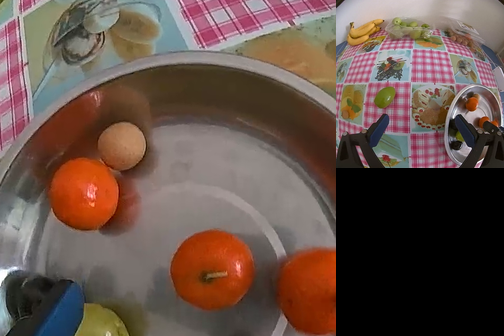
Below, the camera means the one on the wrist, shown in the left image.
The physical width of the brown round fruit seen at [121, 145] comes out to 25mm.
